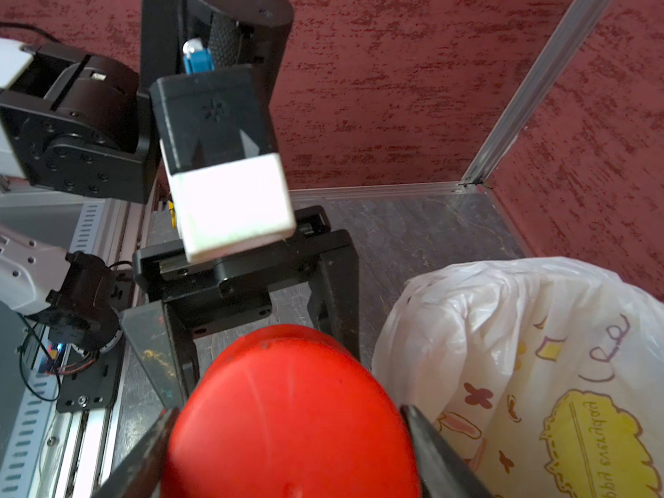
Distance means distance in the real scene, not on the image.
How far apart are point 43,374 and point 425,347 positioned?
0.501 m

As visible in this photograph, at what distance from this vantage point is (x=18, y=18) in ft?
1.200

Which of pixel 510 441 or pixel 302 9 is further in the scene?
pixel 302 9

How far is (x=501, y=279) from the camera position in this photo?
22.6 cm

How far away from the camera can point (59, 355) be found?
389 millimetres

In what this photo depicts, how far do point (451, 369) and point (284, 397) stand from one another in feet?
0.501

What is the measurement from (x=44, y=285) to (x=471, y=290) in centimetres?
39.6

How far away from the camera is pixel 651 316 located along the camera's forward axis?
23.5 centimetres

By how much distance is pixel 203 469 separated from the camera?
0.069 meters

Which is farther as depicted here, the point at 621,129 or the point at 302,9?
the point at 621,129

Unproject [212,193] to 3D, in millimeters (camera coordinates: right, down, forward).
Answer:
(-31, -13, 77)

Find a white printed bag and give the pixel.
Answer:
[524, 363]

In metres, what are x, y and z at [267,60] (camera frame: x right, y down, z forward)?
(-0.031, -0.084, 0.149)

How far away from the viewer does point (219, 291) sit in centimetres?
14.9

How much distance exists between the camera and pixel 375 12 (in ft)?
1.595

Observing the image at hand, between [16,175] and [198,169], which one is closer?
[198,169]

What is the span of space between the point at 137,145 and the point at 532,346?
0.298 metres

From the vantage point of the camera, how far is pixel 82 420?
1.220 feet
